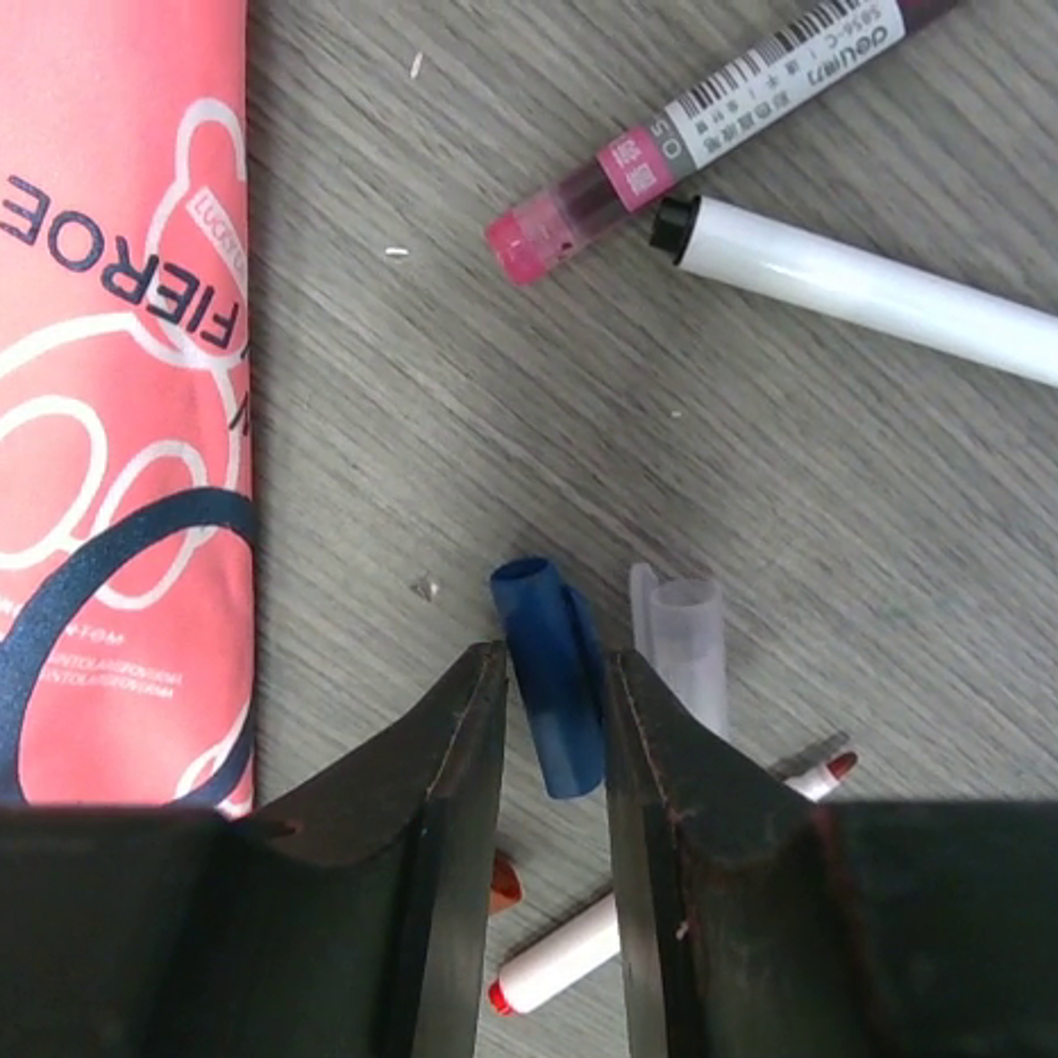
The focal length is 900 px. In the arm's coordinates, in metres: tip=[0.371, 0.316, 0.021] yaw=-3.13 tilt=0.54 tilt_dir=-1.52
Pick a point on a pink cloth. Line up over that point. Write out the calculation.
Pink cloth: pixel (55, 511)
Spot straight below the gripper: (551, 661)
Error right in the picture ≈ -0.066 m
Error up in the picture ≈ 0.032 m
Picture right, in the arm's axes = (cos(yaw), sin(yaw)) = (cos(-3.13), sin(-3.13)) = (-1.000, -0.012)
Picture up, in the arm's axes = (-sin(yaw), cos(yaw)) = (0.012, -1.000)
Move = error right × picture right + error up × picture up = -0.066 × (-1.000, -0.012) + 0.032 × (0.012, -1.000) = (0.066, -0.031) m
New position = tip + move = (0.371, 0.316) + (0.066, -0.031) = (0.437, 0.285) m
Length of the move = √(0.066² + (-0.031)²) = 0.073 m
Already lined up (within 0.02 m)? 0.073 ≥ 0.02, so no
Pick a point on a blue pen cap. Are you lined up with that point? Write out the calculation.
Blue pen cap: pixel (543, 614)
Spot straight below the gripper: (551, 661)
Error right in the picture ≈ -0.001 m
Error up in the picture ≈ 0.010 m
Picture right, in the arm's axes = (cos(yaw), sin(yaw)) = (cos(-3.13), sin(-3.13)) = (-1.000, -0.012)
Picture up, in the arm's axes = (-sin(yaw), cos(yaw)) = (0.012, -1.000)
Move = error right × picture right + error up × picture up = -0.001 × (-1.000, -0.012) + 0.010 × (0.012, -1.000) = (0.001, -0.010) m
New position = tip + move = (0.371, 0.316) + (0.001, -0.010) = (0.372, 0.306) m
Length of the move = √(0.001² + (-0.010)²) = 0.010 m
Lined up (within 0.02 m)? 0.010 < 0.02, so yes
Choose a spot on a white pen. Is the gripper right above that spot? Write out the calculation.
White pen: pixel (716, 239)
Spot straight below the gripper: (551, 661)
Error right in the picture ≈ 0.023 m
Error up in the picture ≈ 0.067 m
Picture right, in the arm's axes = (cos(yaw), sin(yaw)) = (cos(-3.13), sin(-3.13)) = (-1.000, -0.012)
Picture up, in the arm's axes = (-sin(yaw), cos(yaw)) = (0.012, -1.000)
Move = error right × picture right + error up × picture up = 0.023 × (-1.000, -0.012) + 0.067 × (0.012, -1.000) = (-0.022, -0.067) m
New position = tip + move = (0.371, 0.316) + (-0.022, -0.067) = (0.349, 0.249) m
Length of the move = √((-0.022)² + (-0.067)²) = 0.071 m
Lined up (within 0.02 m)? 0.071 ≥ 0.02, so no
